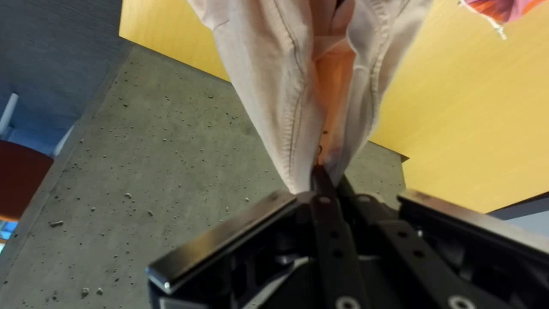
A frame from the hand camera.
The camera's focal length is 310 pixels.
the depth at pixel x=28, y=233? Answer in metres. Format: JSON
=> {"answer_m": 0.418}
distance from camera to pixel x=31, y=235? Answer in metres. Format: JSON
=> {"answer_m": 0.418}
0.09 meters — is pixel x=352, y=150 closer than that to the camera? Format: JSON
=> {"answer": false}
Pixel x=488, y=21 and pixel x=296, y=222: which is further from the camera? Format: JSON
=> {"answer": "pixel x=488, y=21"}
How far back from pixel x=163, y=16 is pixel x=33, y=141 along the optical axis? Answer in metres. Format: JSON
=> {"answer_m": 1.670}
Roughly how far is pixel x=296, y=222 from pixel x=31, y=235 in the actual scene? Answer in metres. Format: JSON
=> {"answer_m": 0.450}
